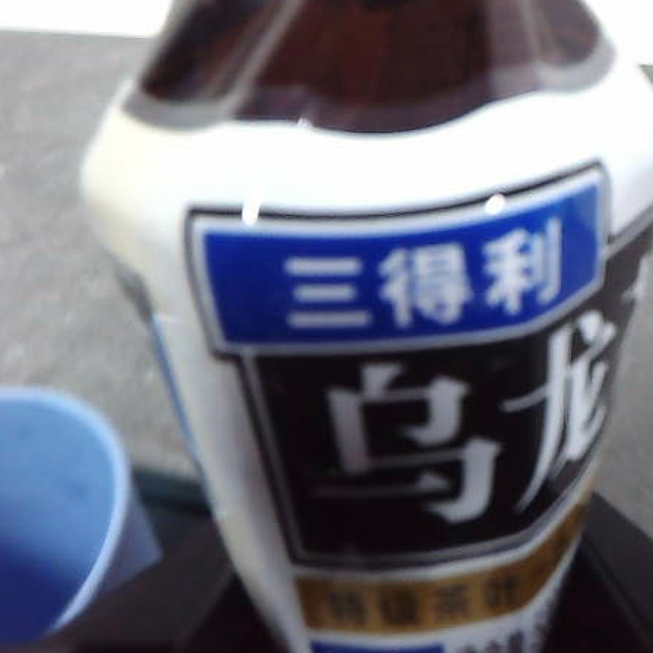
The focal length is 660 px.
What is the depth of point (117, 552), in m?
0.136
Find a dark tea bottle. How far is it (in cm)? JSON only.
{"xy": [379, 180], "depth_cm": 5.4}
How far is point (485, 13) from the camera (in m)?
0.062
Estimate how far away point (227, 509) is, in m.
0.067
